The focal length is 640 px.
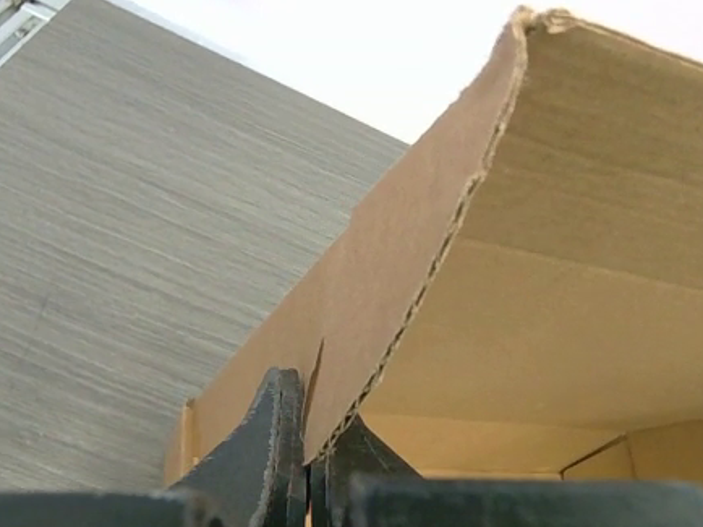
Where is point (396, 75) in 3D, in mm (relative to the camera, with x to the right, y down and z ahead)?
(37, -159, 558)

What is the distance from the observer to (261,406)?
118 mm

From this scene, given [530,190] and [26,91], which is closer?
[530,190]

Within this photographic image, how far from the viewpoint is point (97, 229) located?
0.383 m

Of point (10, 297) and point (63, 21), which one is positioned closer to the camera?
point (10, 297)

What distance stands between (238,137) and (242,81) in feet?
0.219

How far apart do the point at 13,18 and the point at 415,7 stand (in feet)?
1.022

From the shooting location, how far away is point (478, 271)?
0.158 metres

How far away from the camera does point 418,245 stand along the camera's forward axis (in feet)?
0.307

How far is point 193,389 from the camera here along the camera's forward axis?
0.344 metres

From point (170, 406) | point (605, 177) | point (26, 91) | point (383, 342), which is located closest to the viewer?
point (383, 342)

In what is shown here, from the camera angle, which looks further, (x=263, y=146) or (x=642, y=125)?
(x=263, y=146)

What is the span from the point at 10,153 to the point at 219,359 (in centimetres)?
18.7

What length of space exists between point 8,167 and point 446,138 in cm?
36.8

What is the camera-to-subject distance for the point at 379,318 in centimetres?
9.9

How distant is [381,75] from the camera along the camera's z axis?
56.1 centimetres

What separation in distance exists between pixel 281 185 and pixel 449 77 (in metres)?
0.184

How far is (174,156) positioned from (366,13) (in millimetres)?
201

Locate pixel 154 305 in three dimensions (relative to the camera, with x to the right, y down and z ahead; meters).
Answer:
(-0.115, 0.025, 0.366)

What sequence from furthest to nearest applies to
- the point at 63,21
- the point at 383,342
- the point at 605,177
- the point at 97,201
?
the point at 63,21 → the point at 97,201 → the point at 605,177 → the point at 383,342

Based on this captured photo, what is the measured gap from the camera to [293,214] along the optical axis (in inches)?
17.93

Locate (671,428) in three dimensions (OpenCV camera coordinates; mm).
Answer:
(159, 82, 317)

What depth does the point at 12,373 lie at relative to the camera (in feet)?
1.016
